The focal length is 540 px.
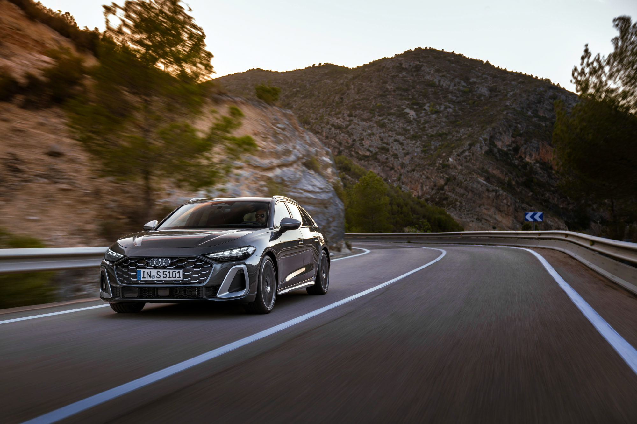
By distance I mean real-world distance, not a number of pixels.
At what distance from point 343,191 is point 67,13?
16924mm

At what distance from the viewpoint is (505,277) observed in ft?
38.0

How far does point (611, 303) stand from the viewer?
7.83m

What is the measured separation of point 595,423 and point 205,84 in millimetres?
12979

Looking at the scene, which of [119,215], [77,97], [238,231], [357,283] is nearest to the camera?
[238,231]

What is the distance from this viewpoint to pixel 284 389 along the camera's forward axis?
361 cm

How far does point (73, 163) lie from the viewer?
1662cm

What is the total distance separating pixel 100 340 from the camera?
16.8ft

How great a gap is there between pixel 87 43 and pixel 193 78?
46.0 feet

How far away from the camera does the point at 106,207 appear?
1517 cm

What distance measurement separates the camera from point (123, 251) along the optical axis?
6297 mm

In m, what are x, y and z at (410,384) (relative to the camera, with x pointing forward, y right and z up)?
(3.80, 0.64, -1.20)

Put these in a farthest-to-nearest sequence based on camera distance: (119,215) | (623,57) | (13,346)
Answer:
(623,57)
(119,215)
(13,346)

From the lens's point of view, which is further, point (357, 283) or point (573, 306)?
point (357, 283)

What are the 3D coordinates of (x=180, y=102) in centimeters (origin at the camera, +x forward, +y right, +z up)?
(1378, -351, 279)

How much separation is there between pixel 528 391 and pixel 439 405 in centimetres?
75

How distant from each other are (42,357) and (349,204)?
73492mm

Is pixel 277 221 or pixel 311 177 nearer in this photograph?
pixel 277 221

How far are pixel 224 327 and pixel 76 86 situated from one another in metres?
17.2

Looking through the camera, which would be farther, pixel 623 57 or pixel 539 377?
pixel 623 57

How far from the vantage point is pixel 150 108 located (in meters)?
13.1

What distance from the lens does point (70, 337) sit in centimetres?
528

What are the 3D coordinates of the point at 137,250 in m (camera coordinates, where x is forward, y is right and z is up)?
(6.22, -2.07, -0.44)
